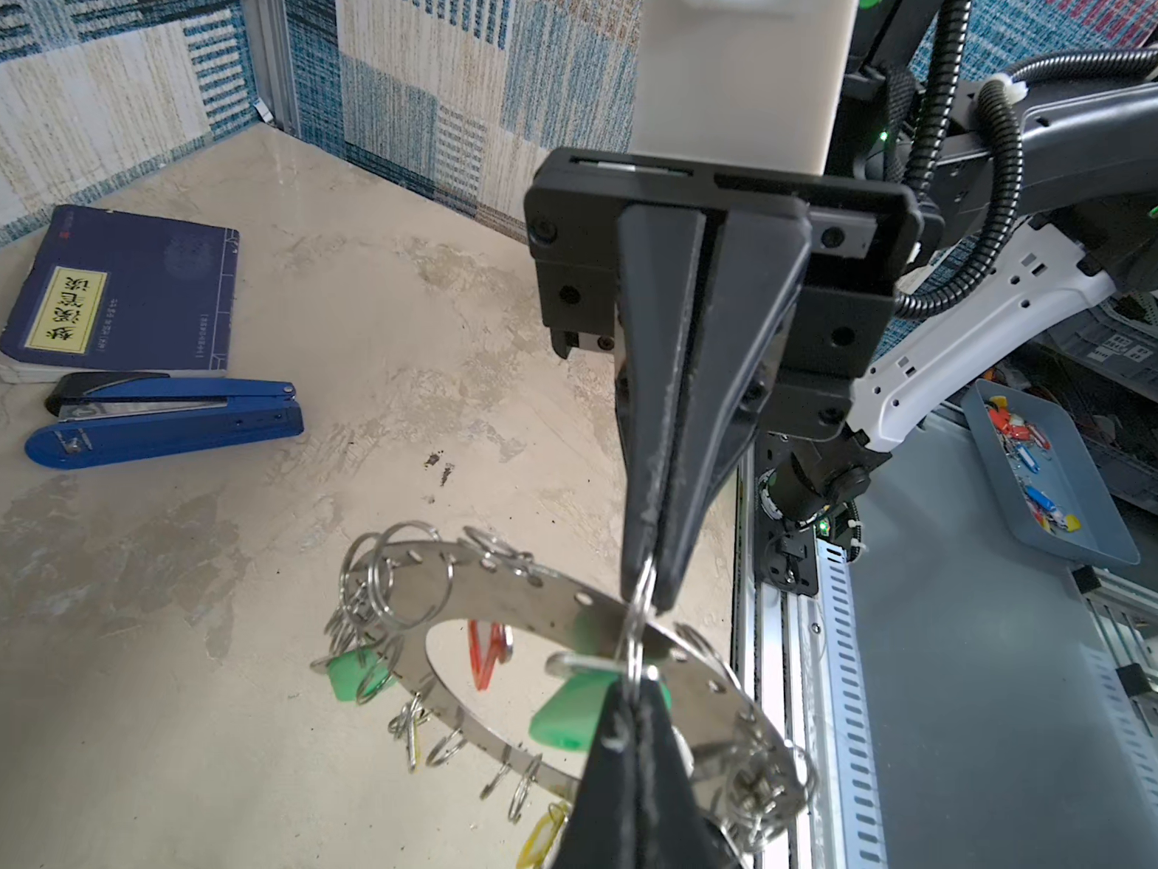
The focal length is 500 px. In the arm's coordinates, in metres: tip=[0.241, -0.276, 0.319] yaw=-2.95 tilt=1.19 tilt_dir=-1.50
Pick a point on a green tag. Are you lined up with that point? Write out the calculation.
Green tag: pixel (567, 738)
Spot straight below the gripper: (626, 704)
Gap right in the picture ≈ -0.003 m
Gap up in the picture ≈ 0.000 m
Picture right, in the arm's axes = (cos(yaw), sin(yaw)) = (cos(-2.95), sin(-2.95)) = (-0.982, -0.190)
Picture up, in the arm's axes = (-sin(yaw), cos(yaw)) = (0.190, -0.982)
Move = gap right × picture right + gap up × picture up = -0.003 × (-0.982, -0.190) + 0.000 × (0.190, -0.982) = (0.003, 0.001) m
Target = tip + move = (0.241, -0.276) + (0.003, 0.001) = (0.244, -0.275) m
Distance to move = √(0.003² + 0.001²) = 0.003 m
Lined up (within 0.02 m)? 0.003 < 0.02, so yes
